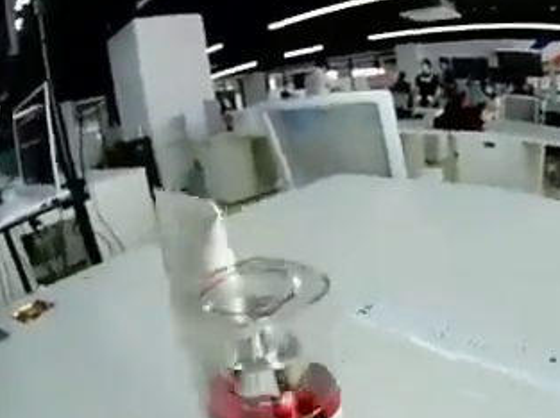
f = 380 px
Along the camera's viewing axis, the white power strip at <469, 356> is 28.0 centimeters out.
Along the camera's viewing axis, the white tube at <186, 254> is 13.1 centimeters out.
Along the camera's viewing axis, pixel <194, 120> is 415.3 centimeters out.
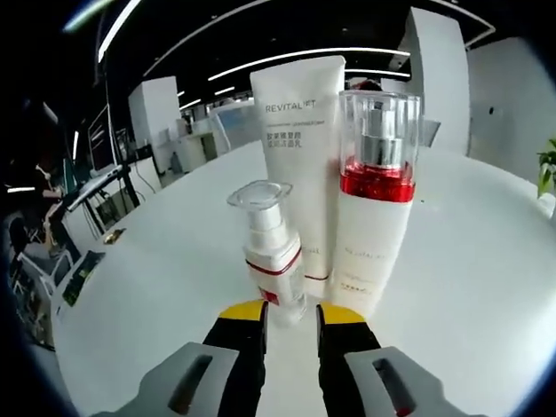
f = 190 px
Along the camera's viewing axis, the tall flat white tube at <297, 163> is 10.2 centimeters out.
Along the camera's viewing axis, the small pump bottle at <272, 253> is 9.0 centimeters out.
Along the camera's viewing axis, pixel <351, 215> is 8.7 centimeters out.
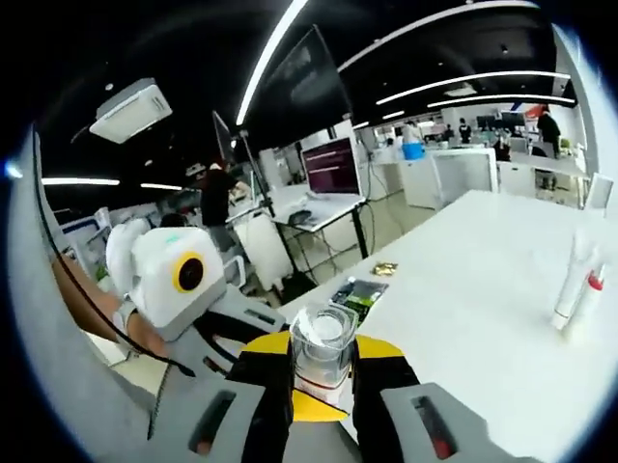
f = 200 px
Along the camera's viewing axis, pixel <474, 340> is 24.6 centimeters out.
Along the camera's viewing axis, pixel <455, 228> is 60.3 centimeters out.
Along the camera's viewing axis, pixel <274, 176> is 509.6 centimeters out.
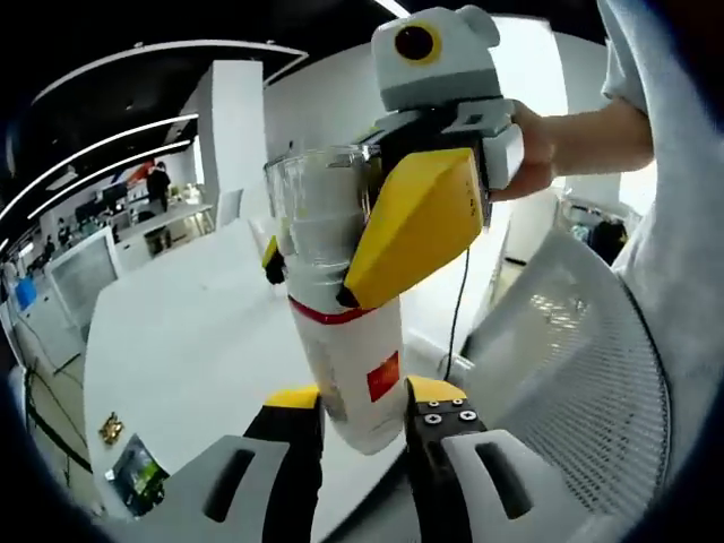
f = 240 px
Along the camera's viewing axis, the white bottle at <351, 362> is 6.7 centimeters out.
Along the camera's viewing axis, the white table at <170, 339> is 34.8 centimeters out.
Along the camera's viewing axis, pixel <321, 88> is 246.1 centimeters out.
